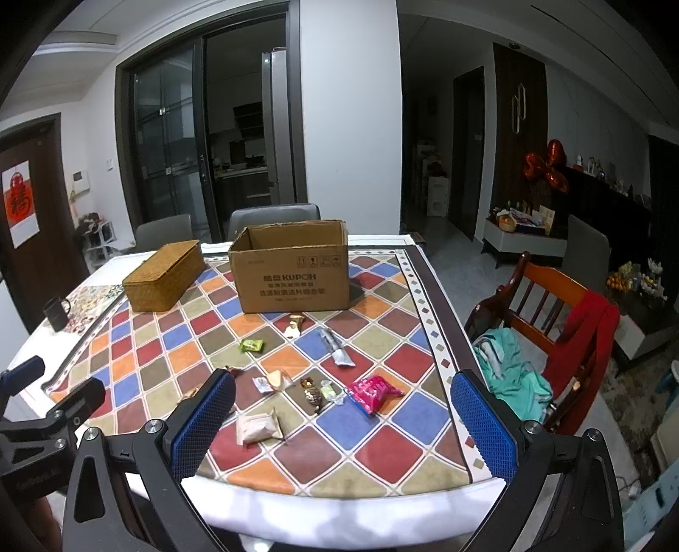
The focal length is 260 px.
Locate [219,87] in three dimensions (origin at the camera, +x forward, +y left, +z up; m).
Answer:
(2.594, 1.796, 2.956)

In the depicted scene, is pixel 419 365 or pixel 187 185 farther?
pixel 187 185

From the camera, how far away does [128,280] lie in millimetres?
522

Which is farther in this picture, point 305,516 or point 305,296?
point 305,296

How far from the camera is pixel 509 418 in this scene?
68 mm

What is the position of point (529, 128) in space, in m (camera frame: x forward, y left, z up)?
(1.683, -1.814, 1.596)

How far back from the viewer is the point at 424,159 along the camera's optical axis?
341.5cm

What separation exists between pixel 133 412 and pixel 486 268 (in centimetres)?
260.4

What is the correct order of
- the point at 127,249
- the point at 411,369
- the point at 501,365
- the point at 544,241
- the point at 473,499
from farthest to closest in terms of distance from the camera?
the point at 544,241 → the point at 127,249 → the point at 501,365 → the point at 411,369 → the point at 473,499

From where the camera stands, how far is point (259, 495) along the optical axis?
0.768 ft

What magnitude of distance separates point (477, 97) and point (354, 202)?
222.1 centimetres

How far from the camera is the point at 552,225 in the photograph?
1.931 meters

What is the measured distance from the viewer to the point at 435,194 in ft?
11.083

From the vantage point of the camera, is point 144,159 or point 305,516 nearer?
point 305,516

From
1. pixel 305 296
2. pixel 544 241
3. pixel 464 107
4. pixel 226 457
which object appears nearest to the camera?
pixel 226 457

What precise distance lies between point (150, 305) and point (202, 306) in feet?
0.530

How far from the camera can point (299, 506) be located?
227 millimetres

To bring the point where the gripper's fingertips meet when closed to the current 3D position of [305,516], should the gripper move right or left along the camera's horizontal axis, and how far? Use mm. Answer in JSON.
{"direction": "left", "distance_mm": 44}

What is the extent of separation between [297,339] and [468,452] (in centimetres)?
34.9

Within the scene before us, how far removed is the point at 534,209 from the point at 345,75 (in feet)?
7.295

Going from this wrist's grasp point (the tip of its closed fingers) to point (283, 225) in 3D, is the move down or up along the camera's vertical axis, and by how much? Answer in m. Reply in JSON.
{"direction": "up", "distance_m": 0.191}

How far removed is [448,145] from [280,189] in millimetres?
2664

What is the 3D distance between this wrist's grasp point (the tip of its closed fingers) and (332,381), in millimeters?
284

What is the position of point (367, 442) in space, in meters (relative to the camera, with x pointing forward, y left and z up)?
(0.304, -0.031, -0.196)

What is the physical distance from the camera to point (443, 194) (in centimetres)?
336.0

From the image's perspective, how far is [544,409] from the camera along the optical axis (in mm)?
484

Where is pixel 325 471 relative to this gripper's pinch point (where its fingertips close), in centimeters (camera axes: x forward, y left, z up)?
(14.0, 2.3, -18.4)
